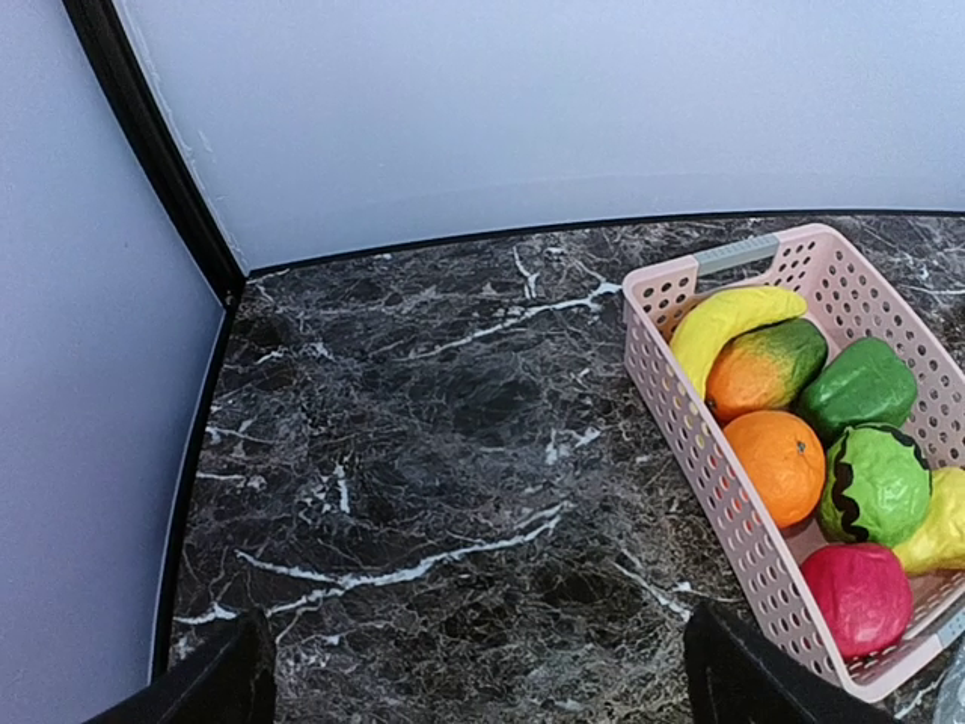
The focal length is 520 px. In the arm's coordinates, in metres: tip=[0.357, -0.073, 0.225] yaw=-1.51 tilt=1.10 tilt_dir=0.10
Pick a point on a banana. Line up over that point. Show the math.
Banana: at (722, 325)
Where the gripper would land: (511, 690)
Gap right in the picture ≈ 0.152 m
Gap up in the picture ≈ 0.199 m
Picture right, in the arm's axes = (cos(yaw), sin(yaw)) = (cos(-1.51), sin(-1.51)) = (0.061, -0.998)
Picture up, in the arm's axes = (-sin(yaw), cos(yaw)) = (0.998, 0.061)
Move = gap right × picture right + gap up × picture up = 0.152 × (0.061, -0.998) + 0.199 × (0.998, 0.061) = (0.208, -0.140) m
Target = tip + move = (0.357, -0.073) + (0.208, -0.140) = (0.565, -0.213) m
Distance to move = √(0.208² + (-0.140)²) = 0.251 m
Lined up before moving (within 0.02 m)? 0.251 ≥ 0.02, so no
